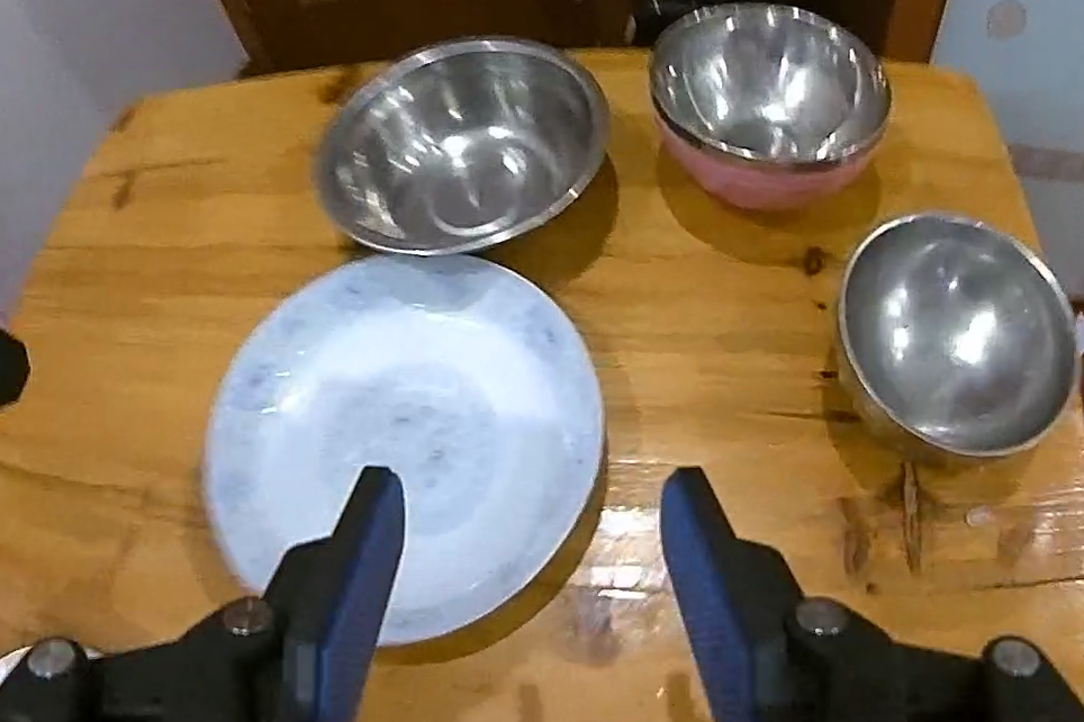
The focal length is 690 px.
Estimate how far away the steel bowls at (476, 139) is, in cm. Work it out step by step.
Real size ≈ 15.3 cm
Edge pixels: (317, 196), (604, 95)
Size in pixels = √((604 − 317)² + (196 − 95)²) = 304 px
Depth = focal length × real size ÷ size in pixels = 690 × 15.3 ÷ 304 = 34.7 cm
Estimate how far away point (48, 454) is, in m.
0.337
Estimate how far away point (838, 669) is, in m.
0.066
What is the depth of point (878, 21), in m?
0.620
